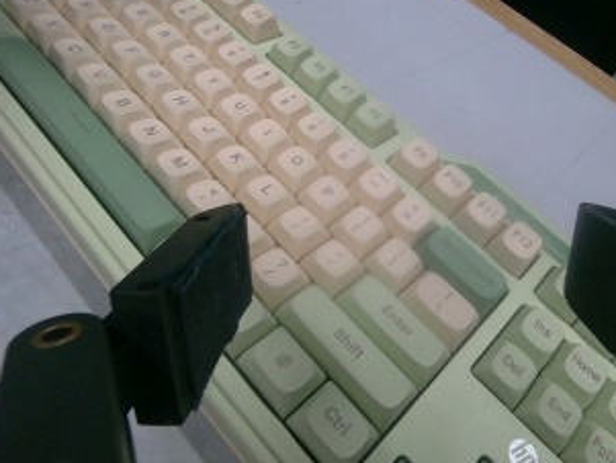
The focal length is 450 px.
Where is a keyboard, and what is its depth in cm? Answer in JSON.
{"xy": [164, 109], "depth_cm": 18.1}
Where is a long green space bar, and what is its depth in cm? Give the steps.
Position in the image: (146, 216)
Opposite edges: (62, 154), (100, 121)
Span in the image = √((100 - 62)² + (154 - 121)²) = 50 px
Real span ≈ 1.8 cm
Distance = focal length × real span / span in the image = 450 × 1.8 / 50 = 16.2 cm
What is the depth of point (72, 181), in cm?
15.8
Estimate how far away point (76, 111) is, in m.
0.167
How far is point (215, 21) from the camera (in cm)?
21.7
